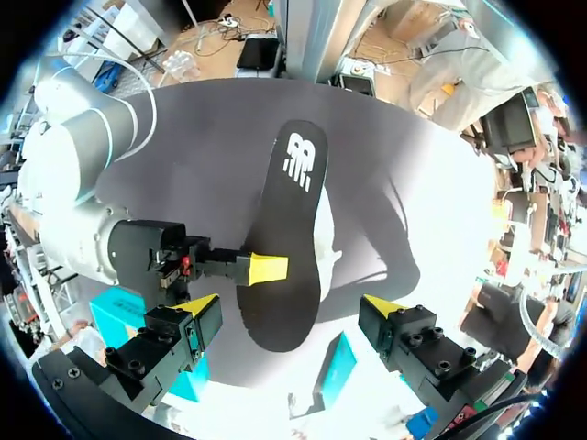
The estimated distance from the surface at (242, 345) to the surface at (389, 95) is 167 centimetres.
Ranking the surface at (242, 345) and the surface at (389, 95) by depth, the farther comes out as the surface at (389, 95).
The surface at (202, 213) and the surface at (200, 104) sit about 28 centimetres from each other.
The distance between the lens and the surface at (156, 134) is 39 centimetres.
